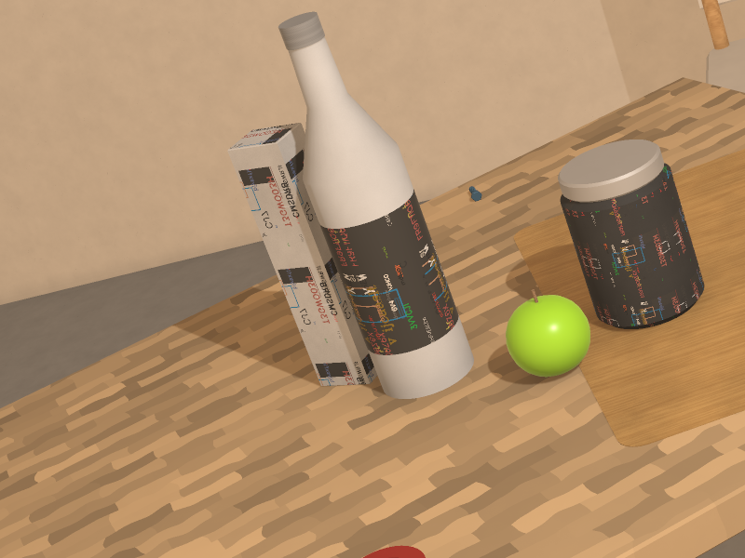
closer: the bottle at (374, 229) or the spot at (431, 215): bottle at (374, 229)
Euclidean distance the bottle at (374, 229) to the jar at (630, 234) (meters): 0.2
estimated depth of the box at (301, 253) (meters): 1.3
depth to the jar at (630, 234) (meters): 1.2
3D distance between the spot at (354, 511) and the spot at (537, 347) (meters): 0.2
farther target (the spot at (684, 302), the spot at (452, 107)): spot at (452, 107)
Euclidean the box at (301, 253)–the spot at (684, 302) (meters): 0.3
